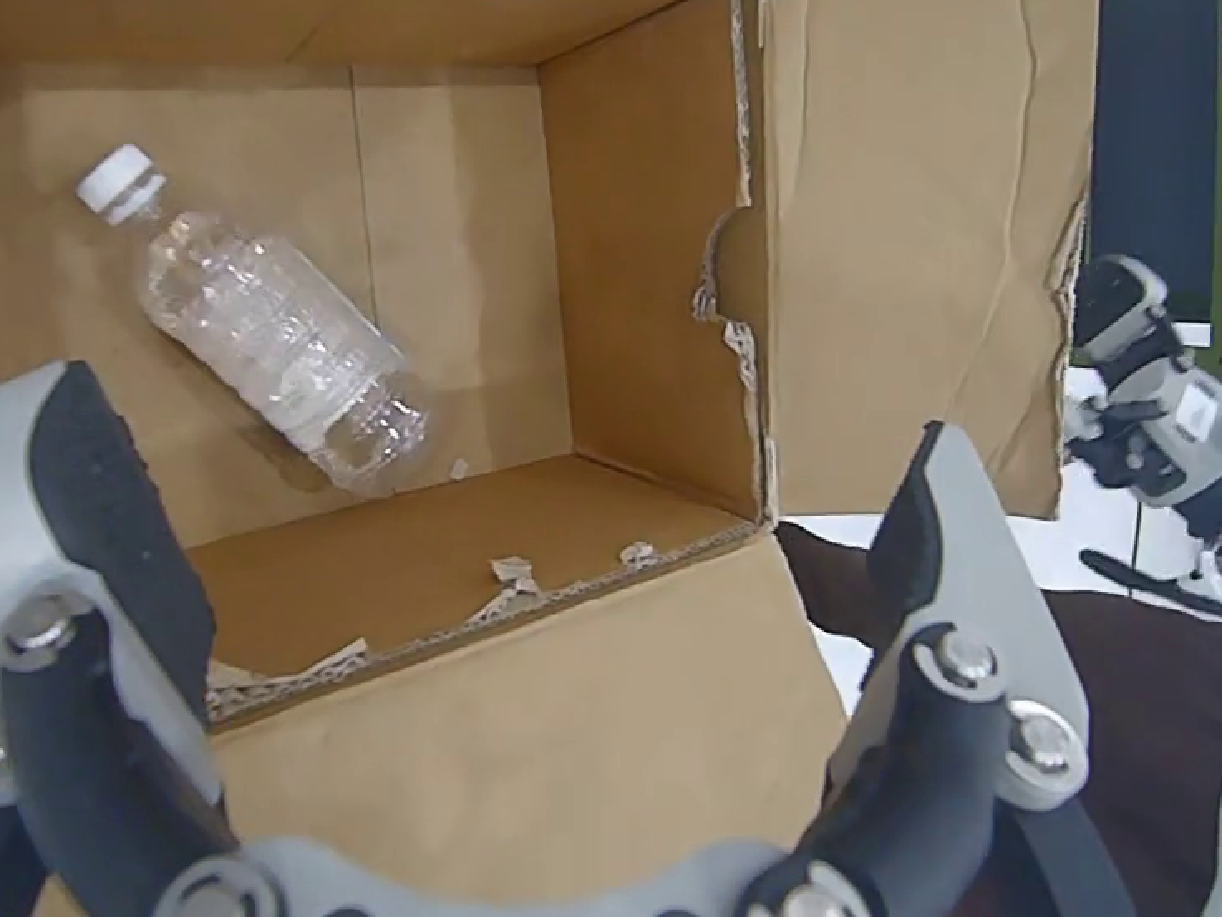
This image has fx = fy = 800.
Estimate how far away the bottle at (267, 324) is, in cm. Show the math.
Physical size ≈ 20.5 cm
Endpoints: (91, 169), (419, 457)
Size in pixels = √((419 - 91)² + (457 - 169)²) = 436 px
Depth = focal length · physical size / size in pixels = 800 · 20.5 / 436 = 37.6 cm
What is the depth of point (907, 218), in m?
0.322
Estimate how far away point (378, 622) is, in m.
0.293
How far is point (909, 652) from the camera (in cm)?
8.6
